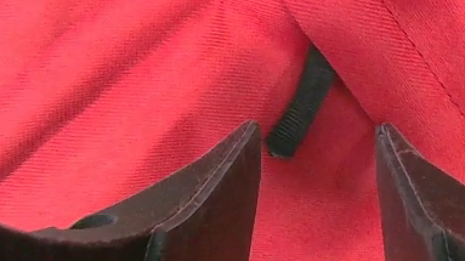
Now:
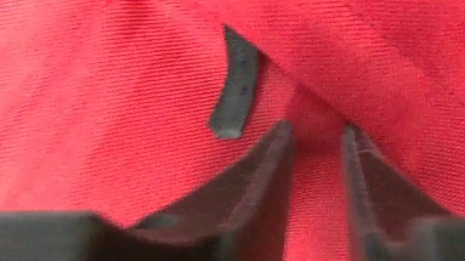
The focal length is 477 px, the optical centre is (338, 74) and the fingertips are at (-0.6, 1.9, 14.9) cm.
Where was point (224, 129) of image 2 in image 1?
[279, 149]
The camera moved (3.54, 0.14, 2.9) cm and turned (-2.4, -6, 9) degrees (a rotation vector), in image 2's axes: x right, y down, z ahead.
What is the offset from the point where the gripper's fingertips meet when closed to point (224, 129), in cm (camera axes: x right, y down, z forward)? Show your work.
In image 1: (279, 149)
Lens distortion: small
Corrected for the turn = (279, 149) rotated by (2.4, 6, -9) degrees = (340, 133)
Disparity in x = 340 - 224 = 116 px
Pixels from centre = 340 - 338 = 2 px
Depth = (focal length × move right - pixels from centre × move ahead) / disparity = (477 × 3.54 - 2 × 2.9) / 116 = (1688.58 - 5.8) / 116 = 1682.78 / 116 = 14.5 cm
Right of the camera = (x - centre x) × depth / focal length = (224 - 338) × 14.5 / 477 = -3.5 cm
Down from the camera = (y - centre y) × depth / focal length = (129 - 74) × 14.5 / 477 = 1.7 cm
Offset = (right, down, depth) - fingertips = (-3.5, 1.7, 14.5) - (-0.6, 1.9, 14.9) = (-2.9, -0.2, -0.4) cm
Between the fingers? maybe
